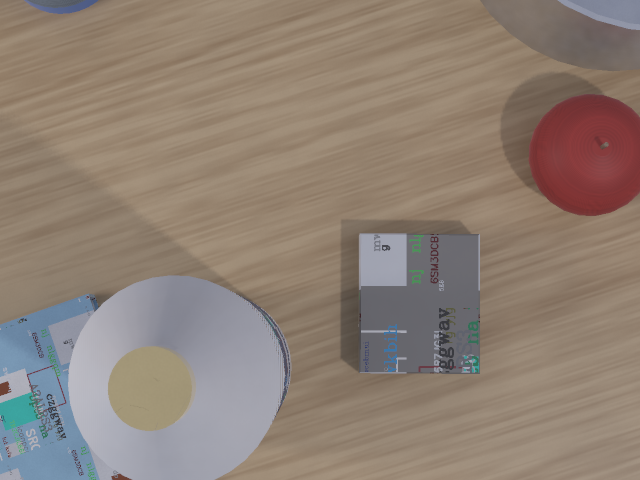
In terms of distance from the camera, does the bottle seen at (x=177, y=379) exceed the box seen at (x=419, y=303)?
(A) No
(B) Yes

A

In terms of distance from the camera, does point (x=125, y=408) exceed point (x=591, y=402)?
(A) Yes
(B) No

B

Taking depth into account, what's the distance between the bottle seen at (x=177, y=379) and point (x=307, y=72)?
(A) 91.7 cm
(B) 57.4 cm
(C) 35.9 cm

C

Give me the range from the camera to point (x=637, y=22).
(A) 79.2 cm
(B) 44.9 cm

A

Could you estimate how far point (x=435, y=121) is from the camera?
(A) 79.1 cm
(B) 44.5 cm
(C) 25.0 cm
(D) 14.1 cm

A

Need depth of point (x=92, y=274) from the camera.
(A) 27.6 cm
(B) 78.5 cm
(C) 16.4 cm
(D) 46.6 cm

B

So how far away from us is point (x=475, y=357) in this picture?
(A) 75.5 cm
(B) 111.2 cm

A

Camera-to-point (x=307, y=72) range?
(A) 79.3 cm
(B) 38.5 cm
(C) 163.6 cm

A

